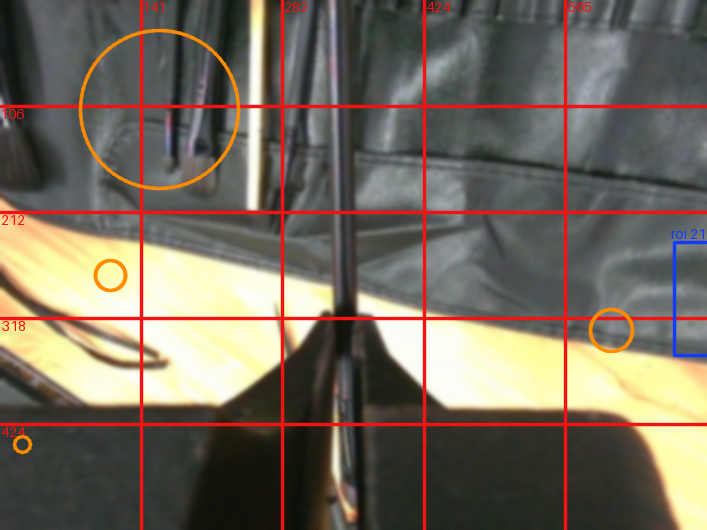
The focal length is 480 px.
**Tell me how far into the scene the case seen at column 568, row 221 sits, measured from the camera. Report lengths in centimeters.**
20.6

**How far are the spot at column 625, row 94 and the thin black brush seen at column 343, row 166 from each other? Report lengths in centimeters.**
13.5

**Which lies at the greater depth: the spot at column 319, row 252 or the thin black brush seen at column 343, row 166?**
spot at column 319, row 252

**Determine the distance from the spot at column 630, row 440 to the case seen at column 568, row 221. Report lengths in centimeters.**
19.4

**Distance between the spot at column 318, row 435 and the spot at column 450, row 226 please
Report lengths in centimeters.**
16.9

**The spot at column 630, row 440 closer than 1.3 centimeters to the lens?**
no

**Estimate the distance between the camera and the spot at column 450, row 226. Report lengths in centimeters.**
22.5

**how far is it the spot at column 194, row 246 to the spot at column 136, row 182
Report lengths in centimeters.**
4.8

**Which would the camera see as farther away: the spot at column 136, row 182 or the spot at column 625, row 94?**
spot at column 136, row 182

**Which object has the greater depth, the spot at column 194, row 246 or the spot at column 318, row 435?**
spot at column 194, row 246

